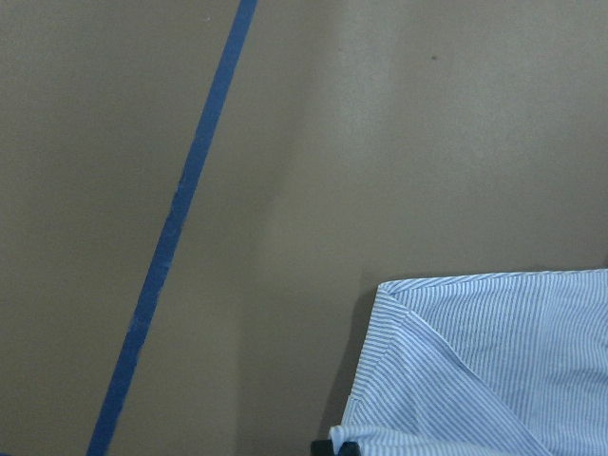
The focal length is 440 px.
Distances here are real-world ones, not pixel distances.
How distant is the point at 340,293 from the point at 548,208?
14.1cm

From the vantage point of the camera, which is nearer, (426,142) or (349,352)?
(349,352)

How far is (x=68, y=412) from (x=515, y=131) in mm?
299

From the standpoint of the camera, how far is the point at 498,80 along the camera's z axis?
0.924 ft

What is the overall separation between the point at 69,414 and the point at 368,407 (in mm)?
149

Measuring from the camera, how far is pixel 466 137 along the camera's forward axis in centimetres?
27.2

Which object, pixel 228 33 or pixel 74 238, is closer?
pixel 74 238

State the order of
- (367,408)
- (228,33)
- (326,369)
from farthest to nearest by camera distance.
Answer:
(228,33) → (326,369) → (367,408)

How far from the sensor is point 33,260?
9.04 inches

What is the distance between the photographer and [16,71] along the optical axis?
0.801ft

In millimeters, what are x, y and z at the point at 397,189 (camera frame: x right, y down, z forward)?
(55, -24, 261)

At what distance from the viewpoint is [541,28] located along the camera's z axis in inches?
11.48

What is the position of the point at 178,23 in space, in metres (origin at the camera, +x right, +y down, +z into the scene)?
(-0.074, -0.122, 0.260)

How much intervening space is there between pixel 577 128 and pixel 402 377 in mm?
197

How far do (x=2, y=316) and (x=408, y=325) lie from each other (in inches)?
8.10

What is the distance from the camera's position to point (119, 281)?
233 mm

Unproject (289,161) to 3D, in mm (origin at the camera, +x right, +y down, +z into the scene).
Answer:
(-9, -40, 255)

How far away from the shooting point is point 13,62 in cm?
24.5

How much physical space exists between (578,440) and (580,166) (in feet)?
0.536

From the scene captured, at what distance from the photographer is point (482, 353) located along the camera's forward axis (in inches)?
9.96

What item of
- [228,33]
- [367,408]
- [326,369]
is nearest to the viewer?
[367,408]

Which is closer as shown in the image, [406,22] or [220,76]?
[220,76]

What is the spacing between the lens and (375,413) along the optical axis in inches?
8.60
